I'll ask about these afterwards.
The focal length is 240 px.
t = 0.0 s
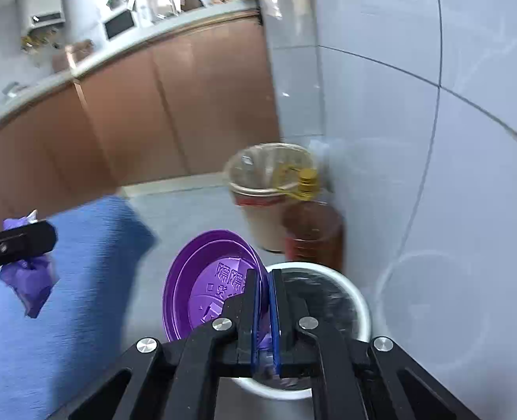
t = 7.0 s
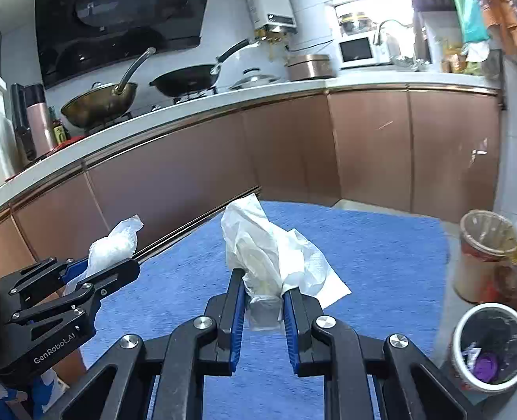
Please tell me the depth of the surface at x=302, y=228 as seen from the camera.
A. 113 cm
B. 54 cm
B. 54 cm
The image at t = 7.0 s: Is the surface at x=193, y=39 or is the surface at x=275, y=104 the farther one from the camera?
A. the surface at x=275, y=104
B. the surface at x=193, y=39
B. the surface at x=193, y=39
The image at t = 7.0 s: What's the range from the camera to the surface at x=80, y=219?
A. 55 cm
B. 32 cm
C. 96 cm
A. 55 cm
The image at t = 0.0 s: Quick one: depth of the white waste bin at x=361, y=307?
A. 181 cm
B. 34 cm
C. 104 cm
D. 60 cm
B. 34 cm
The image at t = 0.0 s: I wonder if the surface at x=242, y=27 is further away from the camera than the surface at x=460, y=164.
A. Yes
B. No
A. Yes
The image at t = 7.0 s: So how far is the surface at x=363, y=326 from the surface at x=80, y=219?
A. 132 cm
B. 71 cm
B. 71 cm
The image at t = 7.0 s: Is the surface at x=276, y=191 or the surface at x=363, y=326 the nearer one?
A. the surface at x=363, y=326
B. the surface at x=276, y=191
A. the surface at x=363, y=326
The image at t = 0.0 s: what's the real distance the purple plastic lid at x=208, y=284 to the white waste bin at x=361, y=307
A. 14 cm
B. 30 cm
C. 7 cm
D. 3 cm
B. 30 cm
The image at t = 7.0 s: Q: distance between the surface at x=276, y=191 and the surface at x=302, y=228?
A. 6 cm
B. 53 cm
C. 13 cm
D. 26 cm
B. 53 cm
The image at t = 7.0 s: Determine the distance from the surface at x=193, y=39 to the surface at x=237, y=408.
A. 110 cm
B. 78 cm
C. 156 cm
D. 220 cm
C. 156 cm
